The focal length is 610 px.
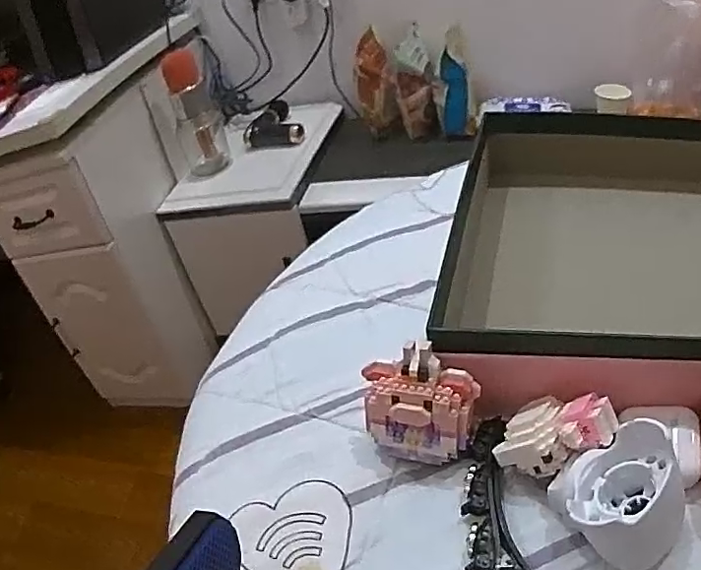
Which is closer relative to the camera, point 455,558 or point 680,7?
point 455,558

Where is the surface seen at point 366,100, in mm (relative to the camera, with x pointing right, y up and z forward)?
(23, 385, 1238)

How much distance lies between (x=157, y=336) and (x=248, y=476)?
3.151ft

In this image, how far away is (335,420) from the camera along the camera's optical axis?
32.3cm

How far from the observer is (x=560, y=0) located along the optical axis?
1.08m

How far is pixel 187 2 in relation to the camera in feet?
4.19

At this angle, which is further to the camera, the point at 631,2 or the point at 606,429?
the point at 631,2

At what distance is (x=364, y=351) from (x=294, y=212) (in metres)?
0.78

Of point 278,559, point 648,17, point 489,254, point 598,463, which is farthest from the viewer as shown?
point 648,17

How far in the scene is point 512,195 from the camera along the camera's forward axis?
1.465 feet

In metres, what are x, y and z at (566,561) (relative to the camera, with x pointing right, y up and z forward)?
(0.091, -0.121, 0.233)

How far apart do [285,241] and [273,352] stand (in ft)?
2.63

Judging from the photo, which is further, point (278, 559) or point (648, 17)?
point (648, 17)

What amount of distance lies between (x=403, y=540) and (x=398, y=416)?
0.191ft

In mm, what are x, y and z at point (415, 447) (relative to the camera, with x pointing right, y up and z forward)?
(31, -79, 288)

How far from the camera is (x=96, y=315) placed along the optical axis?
46.97 inches

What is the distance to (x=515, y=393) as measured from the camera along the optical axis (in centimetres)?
28.7

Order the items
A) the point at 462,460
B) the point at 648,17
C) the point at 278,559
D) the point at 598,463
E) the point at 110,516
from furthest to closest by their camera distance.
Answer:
the point at 110,516
the point at 648,17
the point at 462,460
the point at 278,559
the point at 598,463

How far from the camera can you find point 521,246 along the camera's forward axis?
398 mm

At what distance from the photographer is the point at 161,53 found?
1188 millimetres

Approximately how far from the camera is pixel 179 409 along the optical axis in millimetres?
1364

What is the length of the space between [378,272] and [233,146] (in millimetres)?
966

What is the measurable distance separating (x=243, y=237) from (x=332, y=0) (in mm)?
535
